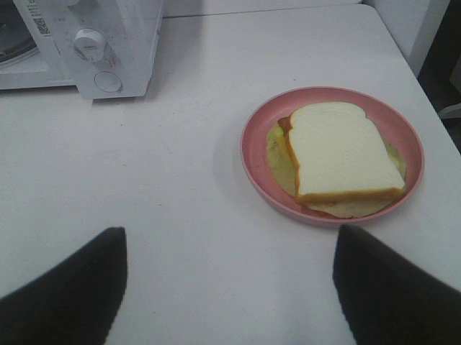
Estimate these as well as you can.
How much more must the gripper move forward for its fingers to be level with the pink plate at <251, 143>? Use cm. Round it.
33
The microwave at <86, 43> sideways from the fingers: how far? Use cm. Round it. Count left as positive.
17
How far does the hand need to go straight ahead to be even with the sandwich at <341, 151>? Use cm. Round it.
27
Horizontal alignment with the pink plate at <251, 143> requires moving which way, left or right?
right
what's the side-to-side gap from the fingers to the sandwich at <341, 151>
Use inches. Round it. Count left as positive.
-5
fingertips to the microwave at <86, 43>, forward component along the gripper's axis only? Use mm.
359
